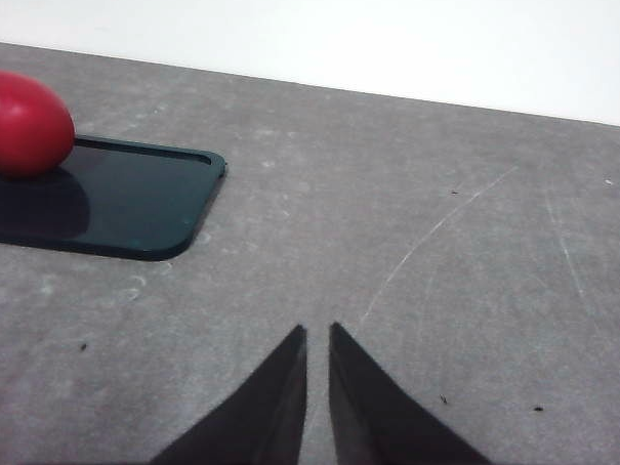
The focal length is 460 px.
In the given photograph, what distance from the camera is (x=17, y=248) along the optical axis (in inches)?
12.18

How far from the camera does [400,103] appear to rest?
2.173 ft

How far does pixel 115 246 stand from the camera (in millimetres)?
314

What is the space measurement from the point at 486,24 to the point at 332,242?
452 millimetres

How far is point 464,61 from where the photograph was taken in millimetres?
655

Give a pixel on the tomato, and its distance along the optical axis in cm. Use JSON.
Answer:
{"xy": [24, 124], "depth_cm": 34.0}

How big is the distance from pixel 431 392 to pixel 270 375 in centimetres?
18.6

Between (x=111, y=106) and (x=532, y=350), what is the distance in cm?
48.5

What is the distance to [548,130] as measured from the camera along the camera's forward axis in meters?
0.642

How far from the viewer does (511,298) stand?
0.329 metres

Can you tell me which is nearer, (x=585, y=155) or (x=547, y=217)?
(x=547, y=217)

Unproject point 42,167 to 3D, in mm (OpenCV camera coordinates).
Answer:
(-208, -51, 364)

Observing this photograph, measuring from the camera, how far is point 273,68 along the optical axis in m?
0.680

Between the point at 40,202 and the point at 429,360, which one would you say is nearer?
the point at 429,360

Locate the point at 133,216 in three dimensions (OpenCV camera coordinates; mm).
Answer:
(-131, -12, 347)

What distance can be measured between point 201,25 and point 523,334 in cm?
58.0

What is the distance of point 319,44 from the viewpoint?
2.158ft

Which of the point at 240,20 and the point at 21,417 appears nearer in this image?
the point at 21,417
